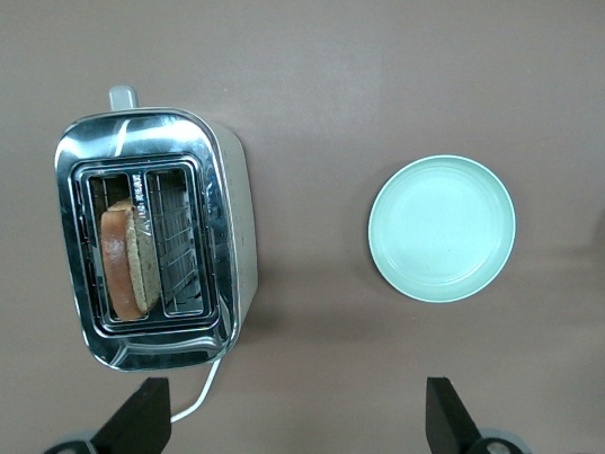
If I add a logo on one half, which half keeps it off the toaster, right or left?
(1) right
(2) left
(1)
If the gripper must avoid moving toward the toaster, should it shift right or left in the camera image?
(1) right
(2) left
(1)
